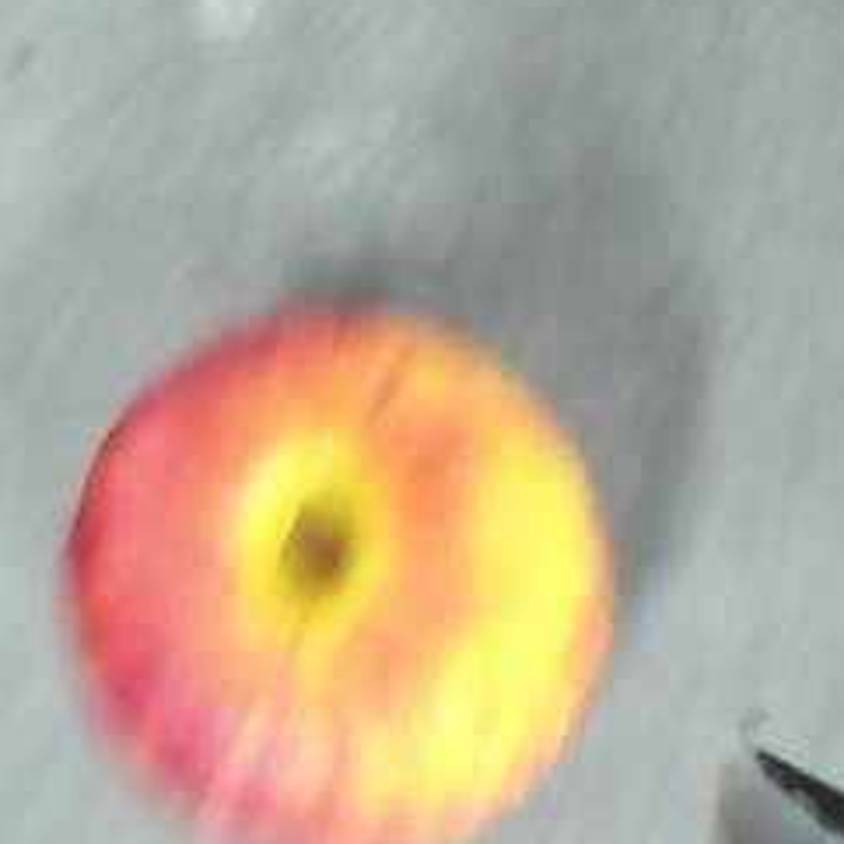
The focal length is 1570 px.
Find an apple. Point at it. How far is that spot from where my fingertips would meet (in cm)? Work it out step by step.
Where the fingertips would meet: pixel (191, 783), depth ≈ 13.4 cm
Apple: pixel (341, 579), depth ≈ 19.5 cm
Forward = object depth - fingertip depth = 19.5 - 13.4 = 6.1 cm
Right of the fingertips ≈ 1.9 cm
Down from the fingertips ≈ -1.3 cm
Straight-line distance = sqrt(forward^2 + right^2 + down^2) = sqrt(6.1^2 + 1.9^2 + (-1.3)^2) = 6.5 cm
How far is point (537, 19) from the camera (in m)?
0.266
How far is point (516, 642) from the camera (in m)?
0.191
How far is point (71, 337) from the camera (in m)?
0.281
